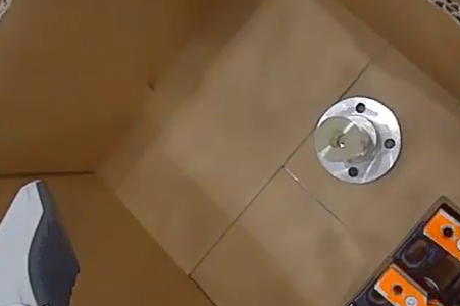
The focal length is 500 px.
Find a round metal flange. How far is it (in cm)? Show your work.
Pixel: (358, 134)
Endpoints: (313, 139), (401, 139)
Apparent size = 401 - 313 = 88 px
Actual size: about 5.7 cm
Distance = focal length * actual size / apparent size = 500 * 5.7 / 88 = 32.4 cm
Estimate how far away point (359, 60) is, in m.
0.33
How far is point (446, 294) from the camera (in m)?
0.27
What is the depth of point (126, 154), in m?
0.38
